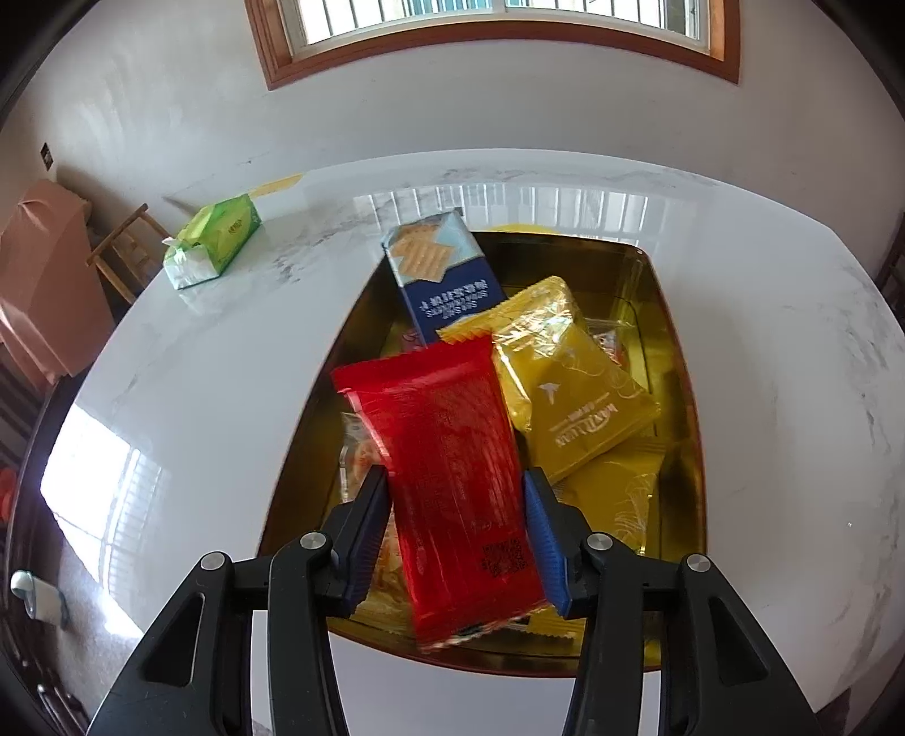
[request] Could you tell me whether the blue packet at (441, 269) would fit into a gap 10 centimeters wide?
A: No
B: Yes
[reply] B
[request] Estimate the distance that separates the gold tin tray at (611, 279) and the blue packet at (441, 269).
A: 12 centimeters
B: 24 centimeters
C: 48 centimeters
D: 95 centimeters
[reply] A
